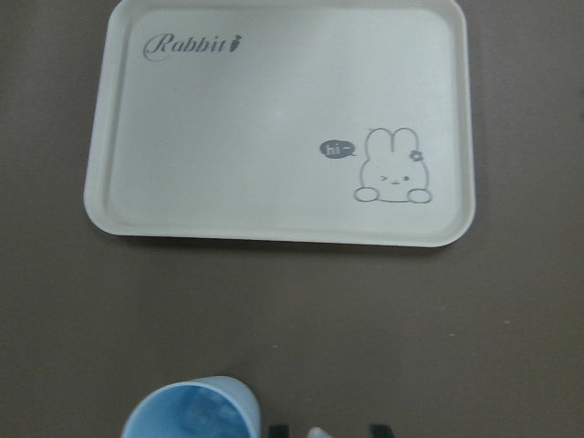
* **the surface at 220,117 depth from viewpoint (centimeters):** 35.7
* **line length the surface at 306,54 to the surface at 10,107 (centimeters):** 26.5
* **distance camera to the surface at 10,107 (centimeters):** 37.3
